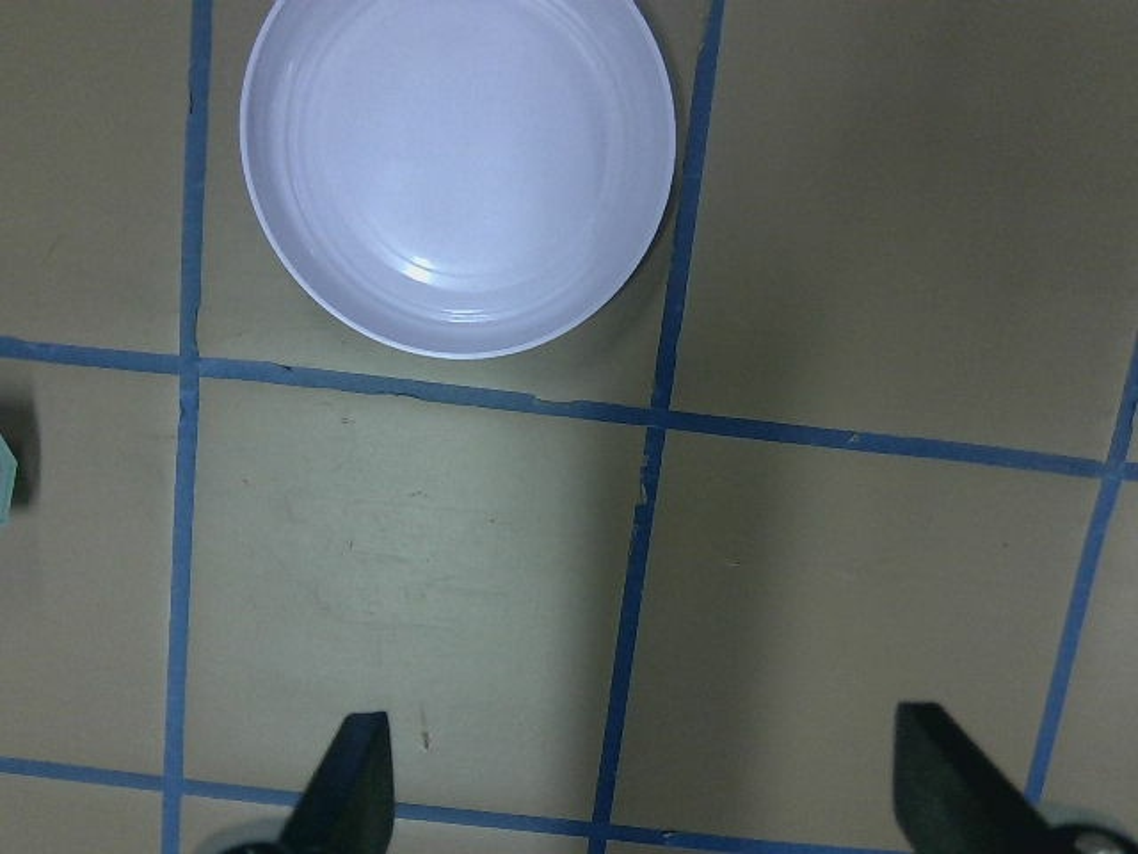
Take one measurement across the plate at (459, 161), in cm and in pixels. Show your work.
Real size ≈ 19.9 cm
Edges: (246, 179), (671, 179)
Size in pixels = 671 - 246 = 425 px
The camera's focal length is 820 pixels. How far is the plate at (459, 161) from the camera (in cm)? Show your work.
Depth = focal length · real size / size in pixels = 820 · 19.9 / 425 = 38.4 cm
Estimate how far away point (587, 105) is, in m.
0.398
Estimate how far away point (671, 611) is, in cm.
45.0
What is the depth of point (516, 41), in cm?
39.4
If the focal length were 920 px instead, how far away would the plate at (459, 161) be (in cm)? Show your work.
Depth = focal length · real size / size in pixels = 920 · 19.9 / 425 = 43.1 cm
